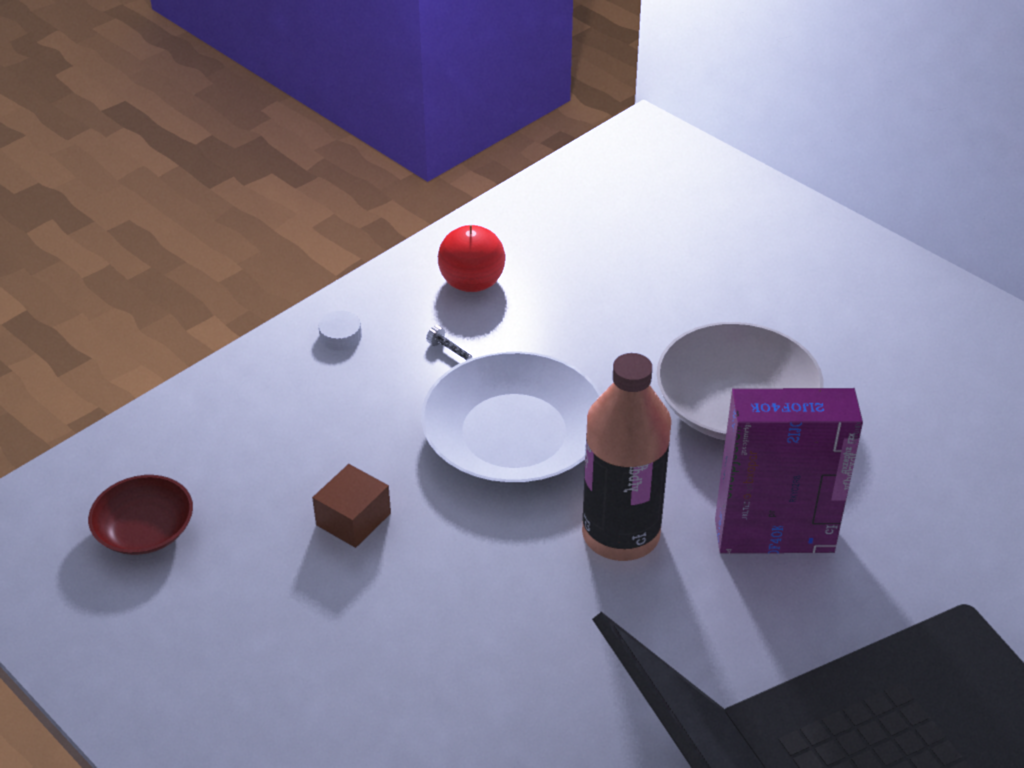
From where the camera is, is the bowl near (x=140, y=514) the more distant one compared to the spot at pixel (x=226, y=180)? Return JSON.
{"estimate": false}

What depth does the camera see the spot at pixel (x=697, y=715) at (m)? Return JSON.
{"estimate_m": 1.03}

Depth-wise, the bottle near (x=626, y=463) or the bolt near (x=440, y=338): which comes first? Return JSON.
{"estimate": "bottle"}

